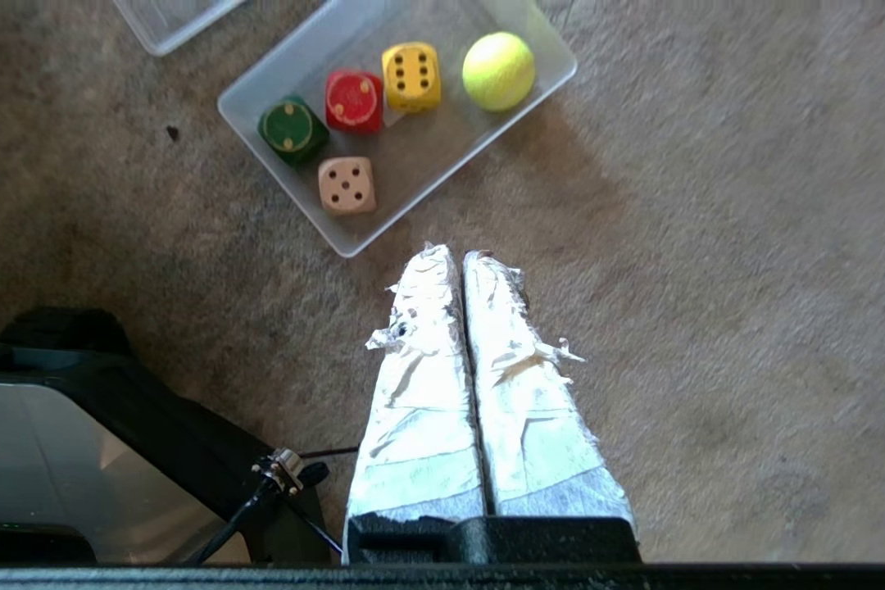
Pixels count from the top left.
[request] How wide do my fingers need to spread to hold the beige die in inches? Roughly is fine. Answer in JSON.
[reply] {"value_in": 2}
[request] How far is the beige die located from the tennis ball in inches? Roughly is fine. Answer in JSON.
[reply] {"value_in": 7}
